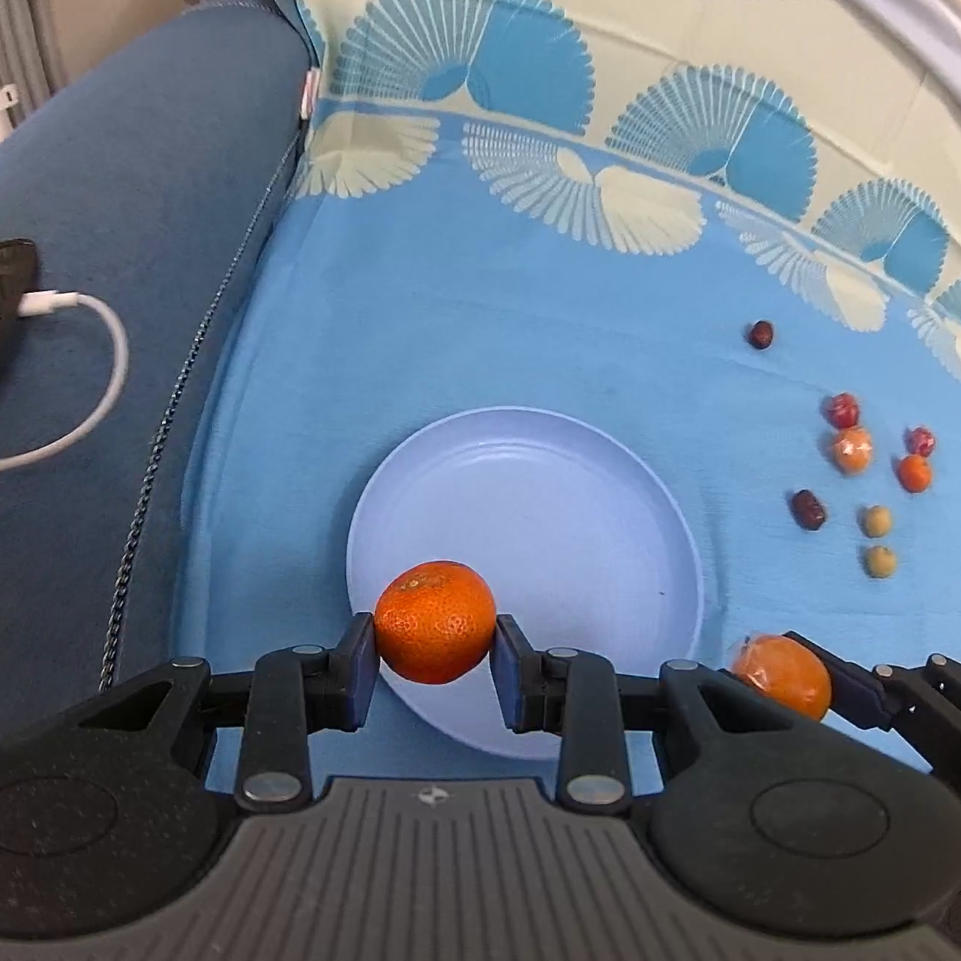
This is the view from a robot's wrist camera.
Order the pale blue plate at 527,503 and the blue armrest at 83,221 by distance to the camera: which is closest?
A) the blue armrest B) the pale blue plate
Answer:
A)
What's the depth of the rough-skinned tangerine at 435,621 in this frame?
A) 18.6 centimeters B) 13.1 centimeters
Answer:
B)
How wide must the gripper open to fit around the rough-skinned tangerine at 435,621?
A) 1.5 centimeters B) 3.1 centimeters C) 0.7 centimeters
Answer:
B)
